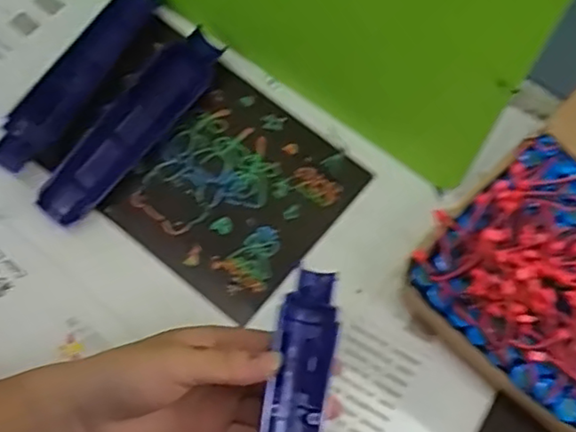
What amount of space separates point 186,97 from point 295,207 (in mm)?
110

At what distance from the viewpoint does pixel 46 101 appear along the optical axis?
44.7 centimetres

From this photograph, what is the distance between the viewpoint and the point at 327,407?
0.35m

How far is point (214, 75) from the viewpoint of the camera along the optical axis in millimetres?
467

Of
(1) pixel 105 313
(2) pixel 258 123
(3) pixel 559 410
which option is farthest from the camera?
(2) pixel 258 123

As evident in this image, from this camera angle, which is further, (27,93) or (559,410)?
(27,93)

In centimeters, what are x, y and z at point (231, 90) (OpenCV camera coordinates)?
(-3.9, -8.9, 46.9)

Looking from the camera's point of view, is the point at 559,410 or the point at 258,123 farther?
the point at 258,123

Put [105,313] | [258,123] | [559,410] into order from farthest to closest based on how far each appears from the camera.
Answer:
[258,123]
[105,313]
[559,410]

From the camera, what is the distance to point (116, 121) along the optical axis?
1.471 feet

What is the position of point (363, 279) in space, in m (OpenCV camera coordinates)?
(0.050, 0.043, 0.420)

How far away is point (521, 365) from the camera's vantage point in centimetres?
35.4

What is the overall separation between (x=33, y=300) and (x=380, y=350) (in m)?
0.22

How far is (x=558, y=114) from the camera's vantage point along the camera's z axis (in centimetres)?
41.7

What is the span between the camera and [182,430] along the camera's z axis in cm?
36.2

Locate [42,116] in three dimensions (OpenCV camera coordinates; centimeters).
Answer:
(-16.2, -6.5, 44.4)

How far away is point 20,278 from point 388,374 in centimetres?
24.2

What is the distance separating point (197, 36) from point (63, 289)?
195 millimetres

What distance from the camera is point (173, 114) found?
45.9cm

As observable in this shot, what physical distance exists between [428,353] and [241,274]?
0.439 feet

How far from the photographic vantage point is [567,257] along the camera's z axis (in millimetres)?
364

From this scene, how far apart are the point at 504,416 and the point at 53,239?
0.31 metres

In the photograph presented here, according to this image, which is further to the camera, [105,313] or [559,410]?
[105,313]
